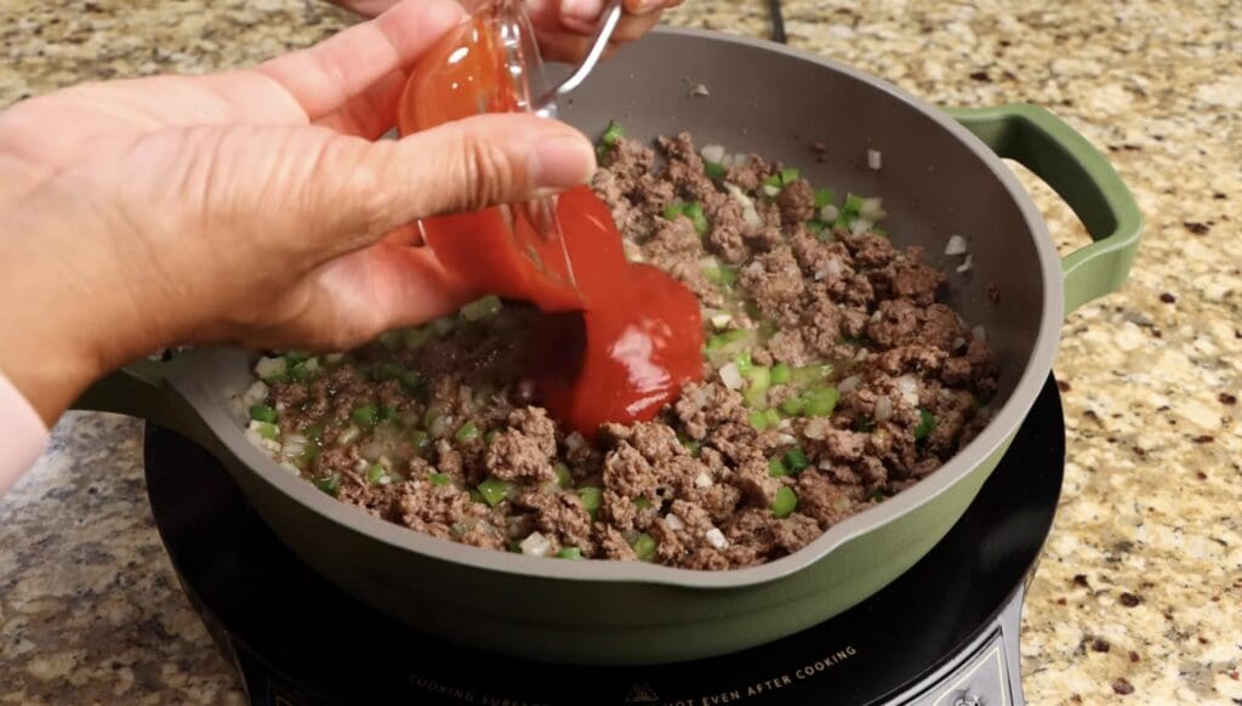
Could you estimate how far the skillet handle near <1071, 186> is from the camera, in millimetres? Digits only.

683

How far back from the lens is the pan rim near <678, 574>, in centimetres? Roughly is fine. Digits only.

53

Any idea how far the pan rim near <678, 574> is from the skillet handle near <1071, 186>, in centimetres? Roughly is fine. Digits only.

25

